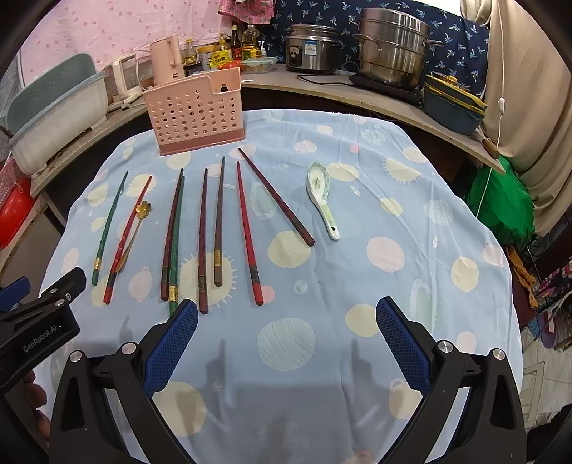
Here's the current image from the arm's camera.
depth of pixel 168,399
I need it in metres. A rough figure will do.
0.13 m or so.
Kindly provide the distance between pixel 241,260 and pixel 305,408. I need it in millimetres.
I get 157 mm.
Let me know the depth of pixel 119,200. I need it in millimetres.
It's 295 mm away.
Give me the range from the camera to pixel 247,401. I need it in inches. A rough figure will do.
That's 6 in.
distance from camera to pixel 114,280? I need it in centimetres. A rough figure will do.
21 cm, roughly.
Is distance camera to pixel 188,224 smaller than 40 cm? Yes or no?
yes
